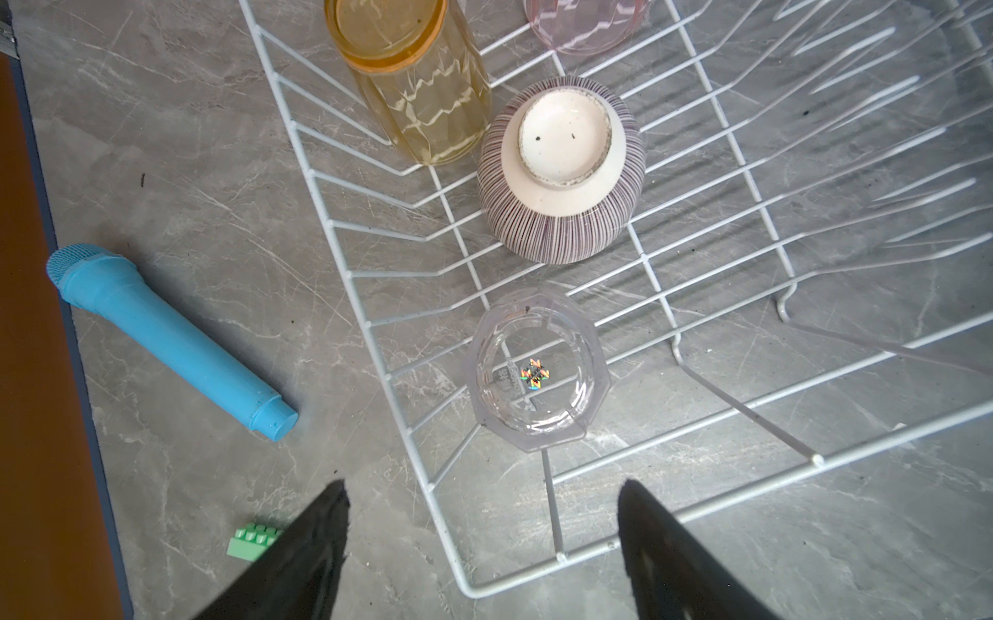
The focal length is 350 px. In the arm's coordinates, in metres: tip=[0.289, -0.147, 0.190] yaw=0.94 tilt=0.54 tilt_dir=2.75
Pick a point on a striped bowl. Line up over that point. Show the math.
Striped bowl: pixel (553, 239)
Spot straight below the gripper: (512, 387)
Error right in the image ≈ 0.029 m
Error up in the image ≈ 0.094 m
Image right, in the arm's axes = (cos(yaw), sin(yaw)) = (cos(0.94), sin(0.94)) = (0.590, 0.808)
Image up, in the arm's axes = (-sin(yaw), cos(yaw)) = (-0.808, 0.590)
Move = error right × image right + error up × image up = 0.029 × (0.590, 0.808) + 0.094 × (-0.808, 0.590) = (-0.059, 0.079) m
New position = tip + move = (0.289, -0.147) + (-0.059, 0.079) = (0.230, -0.068) m
Length of the move = √((-0.059)² + 0.079²) = 0.099 m
Lined up before moving (within 0.02 m)? 0.099 ≥ 0.02, so no
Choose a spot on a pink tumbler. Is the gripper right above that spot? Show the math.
Pink tumbler: pixel (581, 27)
Spot straight below the gripper: (512, 387)
Error right in the image ≈ 0.055 m
Error up in the image ≈ 0.246 m
Image right, in the arm's axes = (cos(yaw), sin(yaw)) = (cos(0.94), sin(0.94)) = (0.590, 0.808)
Image up, in the arm's axes = (-sin(yaw), cos(yaw)) = (-0.808, 0.590)
Move = error right × image right + error up × image up = 0.055 × (0.590, 0.808) + 0.246 × (-0.808, 0.590) = (-0.166, 0.190) m
New position = tip + move = (0.289, -0.147) + (-0.166, 0.190) = (0.123, 0.043) m
Length of the move = √((-0.166)² + 0.190²) = 0.252 m
Lined up (within 0.02 m)? 0.252 ≥ 0.02, so no
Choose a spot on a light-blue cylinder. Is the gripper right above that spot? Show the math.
Light-blue cylinder: pixel (98, 280)
Spot straight below the gripper: (512, 387)
Error right in the image ≈ -0.327 m
Error up in the image ≈ 0.082 m
Image right, in the arm's axes = (cos(yaw), sin(yaw)) = (cos(0.94), sin(0.94)) = (0.590, 0.808)
Image up, in the arm's axes = (-sin(yaw), cos(yaw)) = (-0.808, 0.590)
Move = error right × image right + error up × image up = -0.327 × (0.590, 0.808) + 0.082 × (-0.808, 0.590) = (-0.259, -0.216) m
New position = tip + move = (0.289, -0.147) + (-0.259, -0.216) = (0.030, -0.363) m
Length of the move = √((-0.259)² + (-0.216)²) = 0.337 m
Lined up (within 0.02 m)? 0.337 ≥ 0.02, so no
